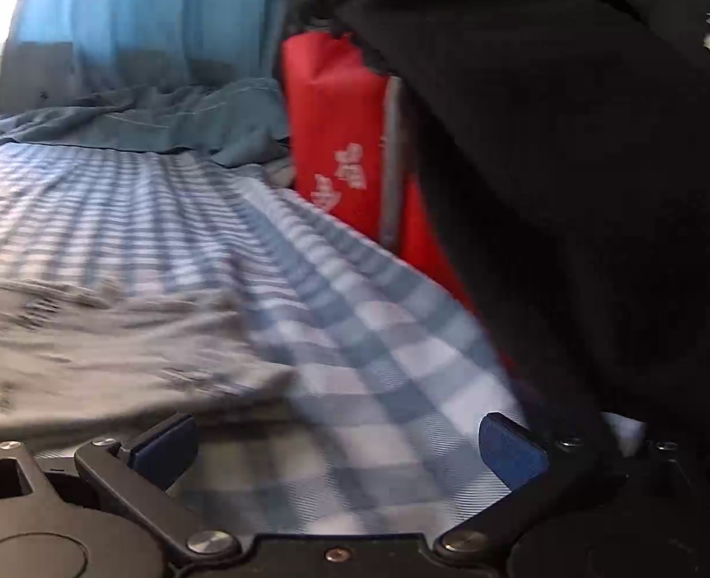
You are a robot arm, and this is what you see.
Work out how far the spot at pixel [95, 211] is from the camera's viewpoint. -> ~40.7 centimeters
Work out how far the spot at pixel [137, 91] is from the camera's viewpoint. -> ~112.1 centimeters
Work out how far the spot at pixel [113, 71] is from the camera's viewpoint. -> ~109.1 centimeters
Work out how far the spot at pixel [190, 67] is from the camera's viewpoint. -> ~120.8 centimeters
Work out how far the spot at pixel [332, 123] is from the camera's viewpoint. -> ~42.6 centimeters
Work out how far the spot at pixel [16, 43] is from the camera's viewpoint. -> ~86.2 centimeters
